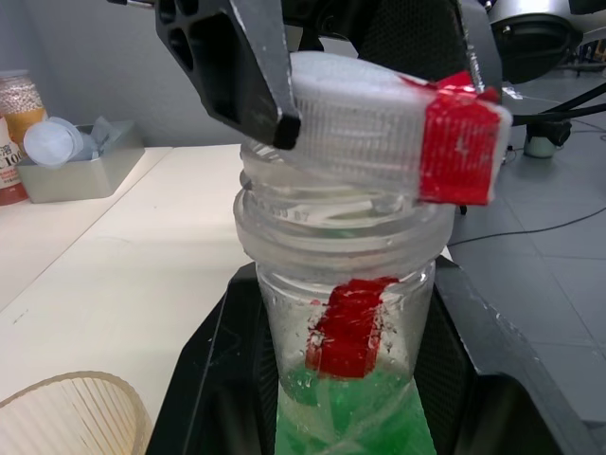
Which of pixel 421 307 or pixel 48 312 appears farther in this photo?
pixel 48 312

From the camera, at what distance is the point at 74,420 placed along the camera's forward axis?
0.15 meters

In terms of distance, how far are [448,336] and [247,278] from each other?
38 mm

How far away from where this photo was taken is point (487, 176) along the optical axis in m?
0.06

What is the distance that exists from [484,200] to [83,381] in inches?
6.12

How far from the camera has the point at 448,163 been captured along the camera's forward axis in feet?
0.18

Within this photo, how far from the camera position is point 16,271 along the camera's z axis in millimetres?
357

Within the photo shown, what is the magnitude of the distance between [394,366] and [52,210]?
512 millimetres

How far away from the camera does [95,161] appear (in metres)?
0.46

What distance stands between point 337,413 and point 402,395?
13 millimetres

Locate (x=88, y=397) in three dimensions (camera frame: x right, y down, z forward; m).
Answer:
(-0.085, 0.067, 0.145)

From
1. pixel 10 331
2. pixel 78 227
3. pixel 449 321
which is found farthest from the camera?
pixel 78 227

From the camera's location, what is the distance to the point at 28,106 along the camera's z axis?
1.687 ft

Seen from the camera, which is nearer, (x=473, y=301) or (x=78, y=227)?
(x=473, y=301)

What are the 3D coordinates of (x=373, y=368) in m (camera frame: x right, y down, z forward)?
(0.013, 0.025, 0.066)

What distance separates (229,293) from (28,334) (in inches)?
12.05

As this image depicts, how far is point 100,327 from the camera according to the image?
29.1 cm

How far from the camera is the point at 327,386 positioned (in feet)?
0.22

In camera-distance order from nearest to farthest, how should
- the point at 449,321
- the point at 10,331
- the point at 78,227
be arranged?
the point at 449,321
the point at 10,331
the point at 78,227

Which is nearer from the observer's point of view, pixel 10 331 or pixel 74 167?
pixel 10 331

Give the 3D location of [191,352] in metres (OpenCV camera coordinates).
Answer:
(-0.018, 0.020, 0.060)

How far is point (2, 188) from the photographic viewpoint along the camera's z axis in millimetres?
458
